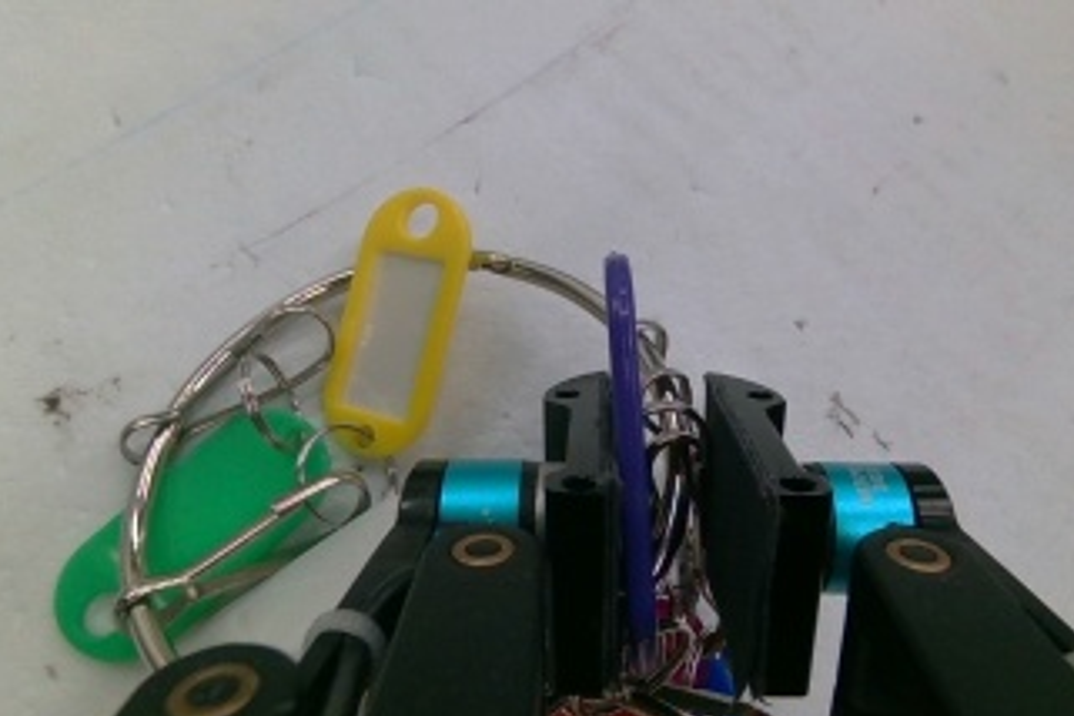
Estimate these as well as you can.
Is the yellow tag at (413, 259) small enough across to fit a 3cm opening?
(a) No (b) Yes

b

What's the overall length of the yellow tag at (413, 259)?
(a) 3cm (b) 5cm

b

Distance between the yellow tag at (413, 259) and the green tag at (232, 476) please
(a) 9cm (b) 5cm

b

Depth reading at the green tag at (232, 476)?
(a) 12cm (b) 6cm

a

